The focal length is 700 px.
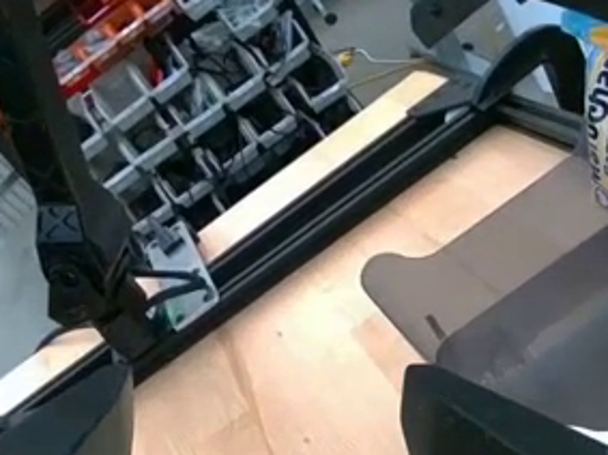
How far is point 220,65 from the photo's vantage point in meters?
2.165

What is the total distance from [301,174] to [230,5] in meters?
1.470

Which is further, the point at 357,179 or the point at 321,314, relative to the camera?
the point at 357,179

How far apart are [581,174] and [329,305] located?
0.655ft

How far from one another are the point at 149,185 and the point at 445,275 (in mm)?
1848

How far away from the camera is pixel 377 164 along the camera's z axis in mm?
656

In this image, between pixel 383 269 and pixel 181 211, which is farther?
pixel 181 211

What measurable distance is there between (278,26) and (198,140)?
418 millimetres

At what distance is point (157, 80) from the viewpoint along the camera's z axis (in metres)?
2.131

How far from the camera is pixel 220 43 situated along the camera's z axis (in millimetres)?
2132

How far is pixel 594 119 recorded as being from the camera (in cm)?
41.6

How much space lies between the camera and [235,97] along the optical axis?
2.140 metres

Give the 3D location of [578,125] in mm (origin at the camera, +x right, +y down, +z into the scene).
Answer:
(192, -72, 535)

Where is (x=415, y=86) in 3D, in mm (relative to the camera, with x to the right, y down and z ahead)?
(112, -146, 762)

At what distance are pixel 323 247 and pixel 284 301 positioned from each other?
0.062m

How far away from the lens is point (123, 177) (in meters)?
2.115

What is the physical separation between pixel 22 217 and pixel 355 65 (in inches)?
61.72

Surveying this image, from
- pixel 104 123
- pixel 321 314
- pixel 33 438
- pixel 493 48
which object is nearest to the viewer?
pixel 33 438

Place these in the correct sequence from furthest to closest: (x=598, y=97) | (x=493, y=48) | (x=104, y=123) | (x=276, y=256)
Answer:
1. (x=493, y=48)
2. (x=104, y=123)
3. (x=276, y=256)
4. (x=598, y=97)

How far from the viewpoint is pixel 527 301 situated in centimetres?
45.2

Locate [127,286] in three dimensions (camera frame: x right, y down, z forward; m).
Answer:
(-0.153, 0.051, 0.586)

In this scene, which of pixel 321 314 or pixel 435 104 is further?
pixel 435 104

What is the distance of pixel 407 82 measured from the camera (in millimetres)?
783
